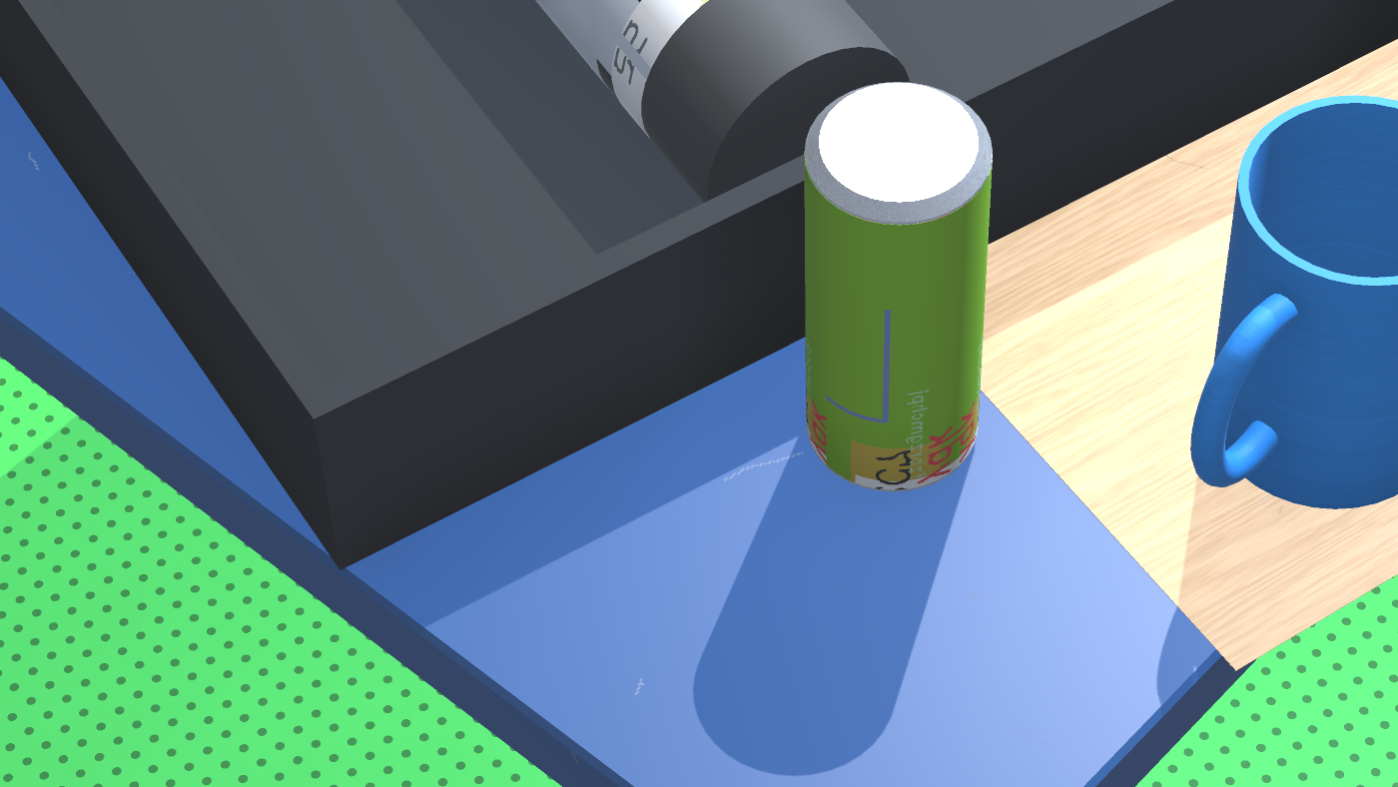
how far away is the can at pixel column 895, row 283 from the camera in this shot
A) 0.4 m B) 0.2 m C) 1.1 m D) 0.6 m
C
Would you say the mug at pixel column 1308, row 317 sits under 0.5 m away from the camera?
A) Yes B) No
B
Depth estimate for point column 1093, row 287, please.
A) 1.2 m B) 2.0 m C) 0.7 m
A
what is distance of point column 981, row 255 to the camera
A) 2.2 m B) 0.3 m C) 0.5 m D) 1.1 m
D
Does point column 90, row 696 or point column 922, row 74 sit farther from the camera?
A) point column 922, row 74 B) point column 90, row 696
B
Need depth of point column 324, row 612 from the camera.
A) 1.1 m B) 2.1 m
B
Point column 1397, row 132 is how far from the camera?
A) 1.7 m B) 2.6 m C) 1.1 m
C
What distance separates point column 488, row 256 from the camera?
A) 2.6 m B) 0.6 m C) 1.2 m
C
